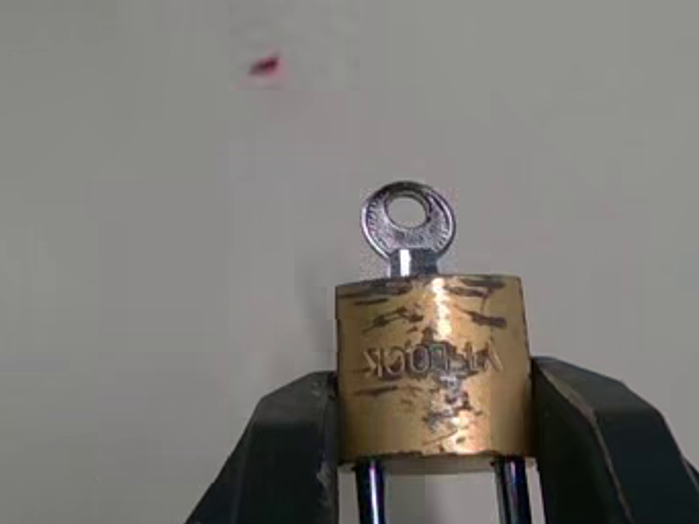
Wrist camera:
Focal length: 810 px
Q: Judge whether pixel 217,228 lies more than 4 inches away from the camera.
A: Yes
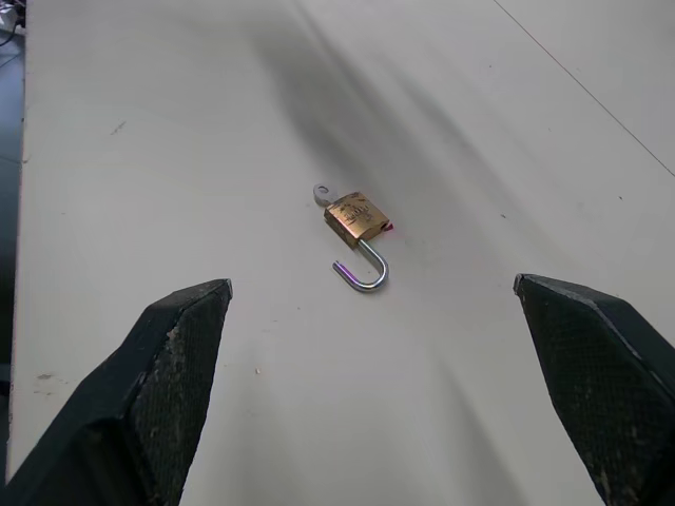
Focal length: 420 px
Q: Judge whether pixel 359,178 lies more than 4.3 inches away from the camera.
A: Yes
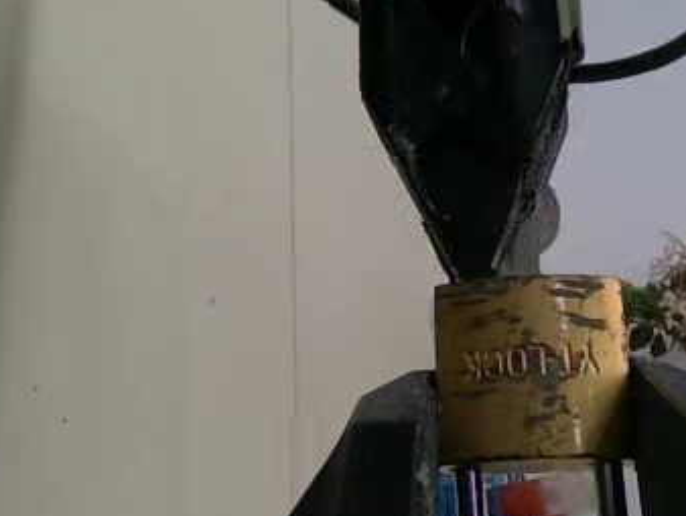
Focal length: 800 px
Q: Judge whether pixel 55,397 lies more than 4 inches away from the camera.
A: Yes
